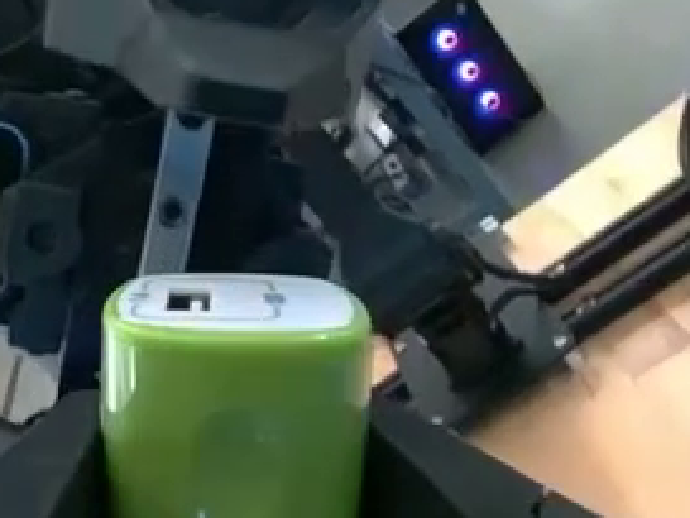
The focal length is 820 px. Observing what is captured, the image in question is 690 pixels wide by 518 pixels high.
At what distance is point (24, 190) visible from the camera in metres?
0.166

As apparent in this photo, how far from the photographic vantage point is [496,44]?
2.601 meters

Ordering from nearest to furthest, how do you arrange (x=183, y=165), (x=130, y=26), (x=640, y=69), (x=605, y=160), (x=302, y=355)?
(x=302, y=355) < (x=130, y=26) < (x=183, y=165) < (x=605, y=160) < (x=640, y=69)

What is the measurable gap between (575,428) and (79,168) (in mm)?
506

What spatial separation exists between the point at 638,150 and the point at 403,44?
1.800 meters

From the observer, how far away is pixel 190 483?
8.3 centimetres

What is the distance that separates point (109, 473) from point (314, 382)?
2.4 centimetres

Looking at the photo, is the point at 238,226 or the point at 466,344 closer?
the point at 238,226

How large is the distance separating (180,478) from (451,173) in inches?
90.98

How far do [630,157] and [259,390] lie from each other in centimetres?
75.6

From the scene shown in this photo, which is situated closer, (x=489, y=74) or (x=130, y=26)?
(x=130, y=26)

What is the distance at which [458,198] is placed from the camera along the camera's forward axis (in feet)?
7.688

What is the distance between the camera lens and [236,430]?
0.082 metres

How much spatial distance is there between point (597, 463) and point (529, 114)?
223.7 centimetres

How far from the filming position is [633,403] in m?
0.601

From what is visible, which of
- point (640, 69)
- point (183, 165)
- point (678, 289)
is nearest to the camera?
point (183, 165)

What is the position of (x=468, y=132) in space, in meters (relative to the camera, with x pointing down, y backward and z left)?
(-0.384, -2.667, -0.358)

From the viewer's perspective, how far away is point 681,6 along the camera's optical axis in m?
2.701

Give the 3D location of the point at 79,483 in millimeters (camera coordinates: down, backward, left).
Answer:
(22, -77, 26)

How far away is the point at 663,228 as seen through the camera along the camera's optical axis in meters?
0.687

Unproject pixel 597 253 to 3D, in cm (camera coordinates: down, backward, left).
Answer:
(-0.3, -69.5, -18.9)

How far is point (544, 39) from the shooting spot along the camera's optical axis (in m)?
3.081

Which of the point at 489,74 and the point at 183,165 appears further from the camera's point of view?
the point at 489,74
